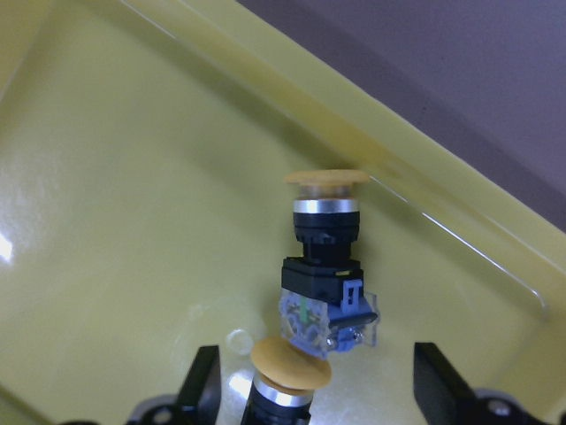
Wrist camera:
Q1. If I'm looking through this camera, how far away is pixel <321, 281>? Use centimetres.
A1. 16.9

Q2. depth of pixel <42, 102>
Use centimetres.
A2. 20.2

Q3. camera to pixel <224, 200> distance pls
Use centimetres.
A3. 20.6

